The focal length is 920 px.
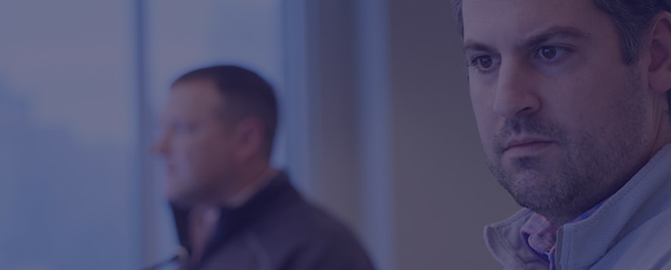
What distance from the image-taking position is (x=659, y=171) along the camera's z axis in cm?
90

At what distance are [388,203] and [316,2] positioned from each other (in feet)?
3.88

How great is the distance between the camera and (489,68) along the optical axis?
0.99 metres

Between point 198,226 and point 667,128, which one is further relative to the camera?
point 198,226

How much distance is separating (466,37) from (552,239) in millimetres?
251

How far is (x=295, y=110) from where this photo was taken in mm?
5118

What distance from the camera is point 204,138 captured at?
2.24m

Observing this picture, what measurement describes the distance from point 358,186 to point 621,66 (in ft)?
13.7

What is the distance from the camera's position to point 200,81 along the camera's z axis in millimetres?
2264

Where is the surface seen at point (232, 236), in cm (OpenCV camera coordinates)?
(-24, 23, 213)

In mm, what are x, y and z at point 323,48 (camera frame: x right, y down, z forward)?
(-66, -476, 5068)

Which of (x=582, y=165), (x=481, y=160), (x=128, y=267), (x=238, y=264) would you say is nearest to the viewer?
(x=582, y=165)

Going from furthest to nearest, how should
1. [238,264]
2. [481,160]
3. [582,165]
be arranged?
[481,160], [238,264], [582,165]

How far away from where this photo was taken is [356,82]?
510cm

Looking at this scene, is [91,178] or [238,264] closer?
[238,264]

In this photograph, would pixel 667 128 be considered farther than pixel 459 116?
No

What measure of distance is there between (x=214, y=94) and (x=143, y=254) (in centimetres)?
282

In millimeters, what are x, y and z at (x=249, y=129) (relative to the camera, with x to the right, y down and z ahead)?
(-210, -14, 2276)

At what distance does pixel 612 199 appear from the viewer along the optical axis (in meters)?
0.91

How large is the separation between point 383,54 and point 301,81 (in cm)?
55

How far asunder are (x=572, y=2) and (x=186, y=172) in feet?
4.82

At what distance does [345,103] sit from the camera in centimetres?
509

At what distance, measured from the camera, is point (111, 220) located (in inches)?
191
